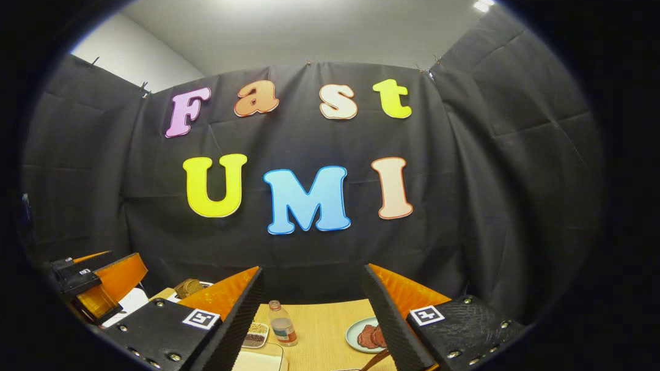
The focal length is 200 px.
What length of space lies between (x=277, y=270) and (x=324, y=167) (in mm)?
538

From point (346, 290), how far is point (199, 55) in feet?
9.065

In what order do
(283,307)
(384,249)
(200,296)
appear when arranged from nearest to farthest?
(200,296), (283,307), (384,249)

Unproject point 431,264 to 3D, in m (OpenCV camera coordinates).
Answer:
(0.496, 0.424, 0.785)

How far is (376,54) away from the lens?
1636mm

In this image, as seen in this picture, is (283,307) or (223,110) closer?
(283,307)

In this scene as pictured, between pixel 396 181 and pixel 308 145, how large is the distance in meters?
0.428

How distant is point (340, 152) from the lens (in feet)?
2.786

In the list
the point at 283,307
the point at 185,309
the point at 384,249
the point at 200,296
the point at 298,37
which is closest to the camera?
the point at 185,309

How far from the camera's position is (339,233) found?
31.15 inches

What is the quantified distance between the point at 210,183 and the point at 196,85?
0.679 m

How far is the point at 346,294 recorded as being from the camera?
0.750 m

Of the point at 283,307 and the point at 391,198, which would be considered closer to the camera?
the point at 283,307

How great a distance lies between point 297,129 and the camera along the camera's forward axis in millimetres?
847

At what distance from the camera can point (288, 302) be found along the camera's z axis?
0.719 meters

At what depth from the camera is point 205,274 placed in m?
0.686

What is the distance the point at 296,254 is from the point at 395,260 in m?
0.434

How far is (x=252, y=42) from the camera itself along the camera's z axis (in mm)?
1399

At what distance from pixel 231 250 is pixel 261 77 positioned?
1.002m

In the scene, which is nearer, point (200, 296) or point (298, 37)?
point (200, 296)

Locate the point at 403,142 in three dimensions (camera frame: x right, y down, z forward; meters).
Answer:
(0.359, -0.237, 0.892)

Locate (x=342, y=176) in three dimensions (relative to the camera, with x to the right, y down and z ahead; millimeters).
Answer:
(54, -44, 832)

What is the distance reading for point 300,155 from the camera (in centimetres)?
82.7
